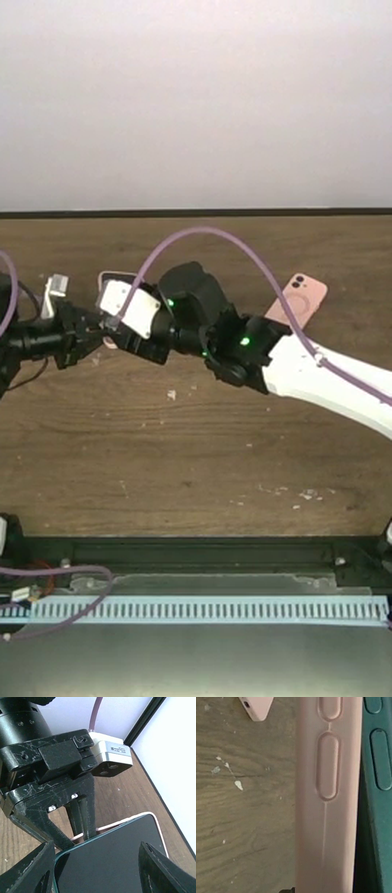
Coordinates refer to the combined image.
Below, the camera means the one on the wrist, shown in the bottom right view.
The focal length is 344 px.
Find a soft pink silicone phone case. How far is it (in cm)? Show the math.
Location: (329, 744)
Endpoints: (297, 778), (358, 779)
Span in the image = √((358 − 297)² + (779 − 778)²) = 61 px
True span ≈ 1.1 cm
Distance = focal length × true span / span in the image = 344 × 1.1 / 61 = 6.2 cm
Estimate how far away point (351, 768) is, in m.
0.062
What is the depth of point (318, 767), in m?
0.061
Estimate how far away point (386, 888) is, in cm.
7.1
